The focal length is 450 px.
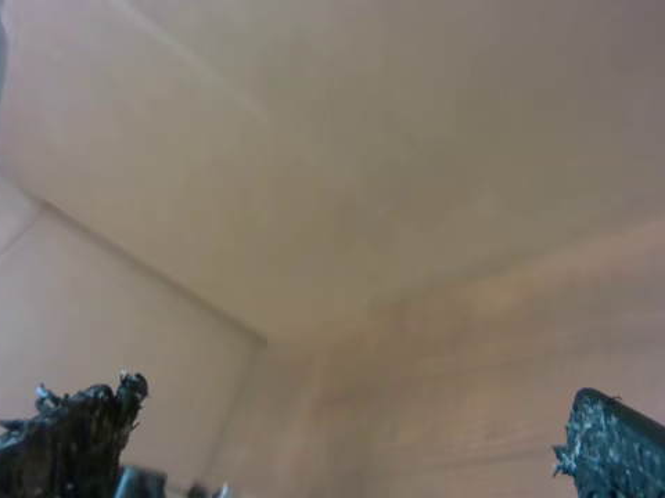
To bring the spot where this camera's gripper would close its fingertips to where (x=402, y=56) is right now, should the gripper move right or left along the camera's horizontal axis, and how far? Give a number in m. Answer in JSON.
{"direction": "right", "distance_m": 0.070}

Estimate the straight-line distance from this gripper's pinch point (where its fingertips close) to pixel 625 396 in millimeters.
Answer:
445

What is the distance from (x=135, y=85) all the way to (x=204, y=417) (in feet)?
2.798

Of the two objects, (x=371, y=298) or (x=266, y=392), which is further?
(x=266, y=392)

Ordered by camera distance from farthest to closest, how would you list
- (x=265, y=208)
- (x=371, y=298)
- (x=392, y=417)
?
1. (x=371, y=298)
2. (x=265, y=208)
3. (x=392, y=417)

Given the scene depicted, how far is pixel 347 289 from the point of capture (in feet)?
2.939

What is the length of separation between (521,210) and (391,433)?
36.9cm

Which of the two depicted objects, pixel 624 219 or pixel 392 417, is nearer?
pixel 624 219

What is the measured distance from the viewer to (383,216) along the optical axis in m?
0.685

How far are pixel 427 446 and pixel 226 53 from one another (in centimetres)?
55.9

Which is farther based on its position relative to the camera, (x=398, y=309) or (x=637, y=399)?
(x=398, y=309)

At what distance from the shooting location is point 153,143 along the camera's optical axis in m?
0.737

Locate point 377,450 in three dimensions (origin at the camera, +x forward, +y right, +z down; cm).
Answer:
(66.2, 6.8, 29.8)

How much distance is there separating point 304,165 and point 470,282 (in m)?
0.316

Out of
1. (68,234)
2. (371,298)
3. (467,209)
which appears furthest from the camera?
(68,234)

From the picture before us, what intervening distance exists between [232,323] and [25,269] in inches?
19.72

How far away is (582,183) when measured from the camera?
51.5 centimetres

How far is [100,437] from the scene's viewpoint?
8.6cm

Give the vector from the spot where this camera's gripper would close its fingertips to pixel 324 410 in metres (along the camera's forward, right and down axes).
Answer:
(0.742, -0.017, 0.266)

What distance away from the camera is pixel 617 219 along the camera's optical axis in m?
0.534

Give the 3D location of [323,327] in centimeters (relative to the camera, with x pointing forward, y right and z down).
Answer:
(102.3, -1.9, 17.7)

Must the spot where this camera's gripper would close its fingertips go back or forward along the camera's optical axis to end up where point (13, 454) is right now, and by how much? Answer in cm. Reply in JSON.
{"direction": "back", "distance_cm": 2.9}

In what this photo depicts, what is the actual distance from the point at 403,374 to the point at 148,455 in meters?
0.715

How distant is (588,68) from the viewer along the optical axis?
0.414 meters

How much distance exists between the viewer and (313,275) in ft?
2.949

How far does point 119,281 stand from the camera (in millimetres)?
1141

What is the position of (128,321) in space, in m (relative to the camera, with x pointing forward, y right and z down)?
(1.128, -0.502, 0.179)
